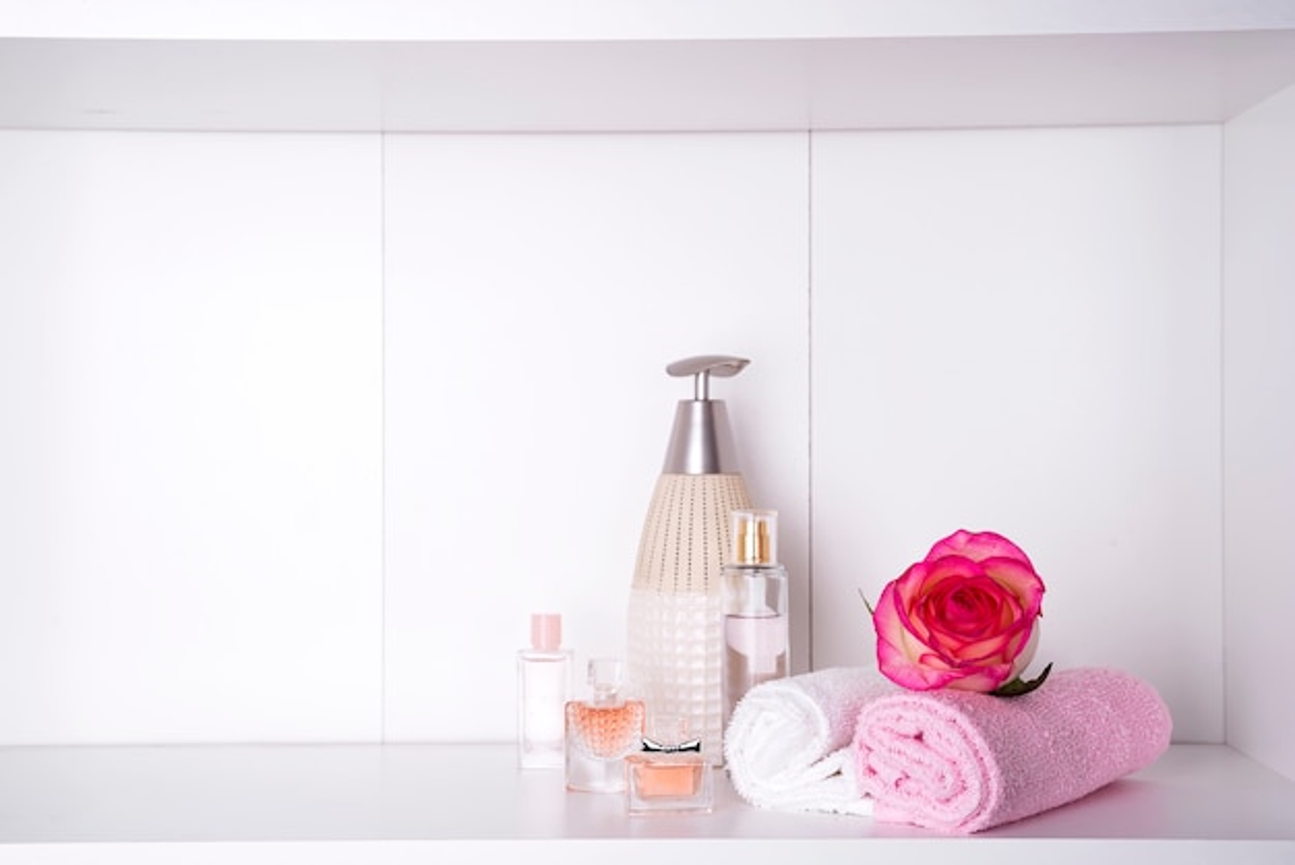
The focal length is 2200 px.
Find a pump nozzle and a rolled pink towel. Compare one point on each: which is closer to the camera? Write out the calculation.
Pump nozzle: pixel (702, 419), depth ~ 107.8 cm
Rolled pink towel: pixel (1006, 748), depth ~ 93.2 cm
Comparison: 93.2 < 107.8
Closer: rolled pink towel
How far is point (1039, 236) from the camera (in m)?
1.140
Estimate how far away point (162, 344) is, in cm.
113.9
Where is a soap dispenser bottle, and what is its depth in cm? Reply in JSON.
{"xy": [689, 563], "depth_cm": 106.4}
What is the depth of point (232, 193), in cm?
114.0
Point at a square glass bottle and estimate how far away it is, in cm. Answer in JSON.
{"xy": [543, 694], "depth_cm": 106.8}
